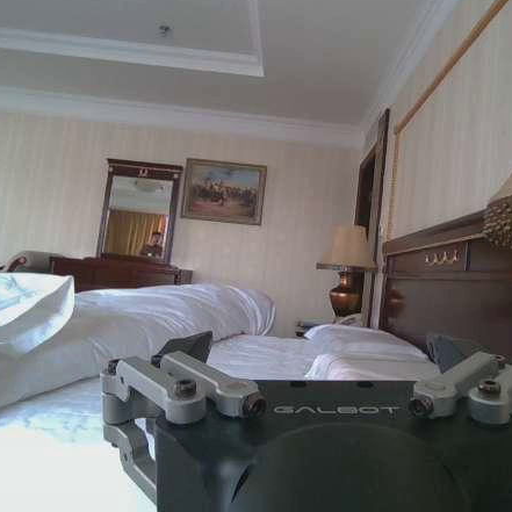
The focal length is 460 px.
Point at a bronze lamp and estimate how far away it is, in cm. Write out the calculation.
Position in the image: (348, 256)
Endpoints: (335, 230), (359, 308)
Span in the image = √((359 - 335)² + (308 - 230)²) = 82 px
Real span ≈ 55.5 cm
Depth = focal length × real span / span in the image = 460 × 55.5 / 82 = 311.3 cm
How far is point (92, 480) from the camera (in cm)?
79.1
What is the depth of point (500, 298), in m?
1.253
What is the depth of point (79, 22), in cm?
322.4
